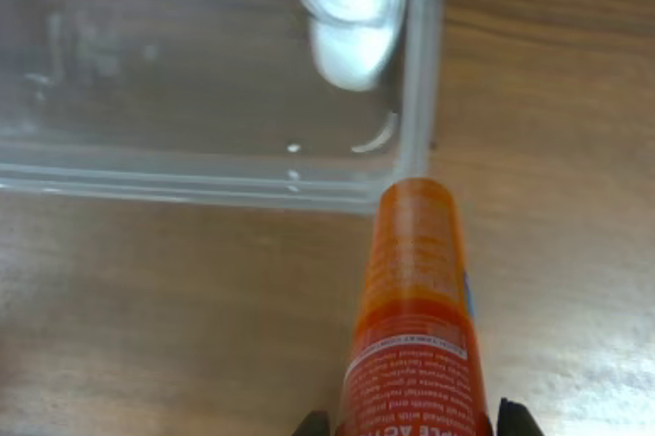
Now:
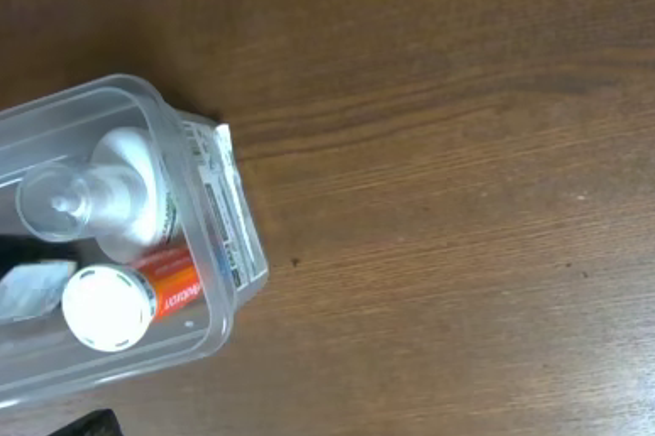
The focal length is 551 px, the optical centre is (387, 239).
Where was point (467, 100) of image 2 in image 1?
out of view
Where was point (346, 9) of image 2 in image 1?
out of view
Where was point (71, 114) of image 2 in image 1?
out of view
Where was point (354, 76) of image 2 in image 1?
out of view
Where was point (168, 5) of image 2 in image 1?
out of view
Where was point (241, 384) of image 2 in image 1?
[325, 253]
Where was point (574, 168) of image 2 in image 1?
out of view
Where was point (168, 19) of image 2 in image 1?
out of view
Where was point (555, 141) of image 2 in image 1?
out of view
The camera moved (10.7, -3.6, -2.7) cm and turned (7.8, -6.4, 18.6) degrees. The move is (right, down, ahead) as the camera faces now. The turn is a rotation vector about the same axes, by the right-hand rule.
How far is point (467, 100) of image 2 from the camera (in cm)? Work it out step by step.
Match in image 1: out of view, so can't triangulate
Depth by eye ≈ 32.0 cm
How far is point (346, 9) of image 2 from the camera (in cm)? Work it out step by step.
Match in image 1: out of view, so can't triangulate
Depth by eye ≈ 32.1 cm
